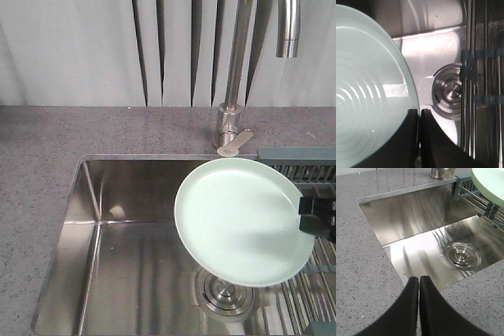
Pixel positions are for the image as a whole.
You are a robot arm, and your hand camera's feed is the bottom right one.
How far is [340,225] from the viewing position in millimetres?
395

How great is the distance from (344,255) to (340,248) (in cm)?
2.1

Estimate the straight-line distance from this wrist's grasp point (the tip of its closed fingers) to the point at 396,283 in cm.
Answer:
18.7

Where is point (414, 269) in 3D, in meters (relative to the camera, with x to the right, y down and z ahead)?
(-0.020, 0.061, 0.598)

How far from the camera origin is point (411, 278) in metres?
0.111

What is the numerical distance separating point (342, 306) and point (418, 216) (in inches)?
15.53

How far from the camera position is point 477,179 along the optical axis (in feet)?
1.186

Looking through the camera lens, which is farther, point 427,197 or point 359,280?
point 427,197

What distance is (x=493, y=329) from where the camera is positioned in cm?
25.6

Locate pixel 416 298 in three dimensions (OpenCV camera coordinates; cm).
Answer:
(-0.2, 2.3, 8.9)

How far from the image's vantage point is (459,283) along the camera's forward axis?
1.004 feet

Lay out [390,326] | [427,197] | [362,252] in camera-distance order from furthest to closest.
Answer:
[427,197] → [362,252] → [390,326]

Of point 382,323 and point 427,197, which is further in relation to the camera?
point 427,197

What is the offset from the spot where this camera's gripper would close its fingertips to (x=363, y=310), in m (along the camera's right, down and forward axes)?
(-0.086, 0.063, 0.144)

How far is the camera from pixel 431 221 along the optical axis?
2.415 feet

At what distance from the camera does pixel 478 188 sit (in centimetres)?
36.9

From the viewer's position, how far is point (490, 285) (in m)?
0.306

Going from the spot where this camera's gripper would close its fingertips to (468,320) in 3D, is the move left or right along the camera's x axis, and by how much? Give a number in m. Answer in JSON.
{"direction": "right", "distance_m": 0.073}

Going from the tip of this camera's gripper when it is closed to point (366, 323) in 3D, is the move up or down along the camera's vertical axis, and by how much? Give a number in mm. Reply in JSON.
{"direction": "down", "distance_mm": 78}

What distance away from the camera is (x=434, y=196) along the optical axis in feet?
1.919

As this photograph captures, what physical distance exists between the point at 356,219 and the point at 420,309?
371mm

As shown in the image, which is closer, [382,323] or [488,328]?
[382,323]

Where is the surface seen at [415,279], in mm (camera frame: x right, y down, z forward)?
(-3, 17, 111)

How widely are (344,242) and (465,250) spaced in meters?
0.479

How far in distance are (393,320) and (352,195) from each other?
1.642 feet

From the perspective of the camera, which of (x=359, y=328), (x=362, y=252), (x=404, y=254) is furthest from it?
(x=404, y=254)

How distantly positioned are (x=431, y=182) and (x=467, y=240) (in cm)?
28.8
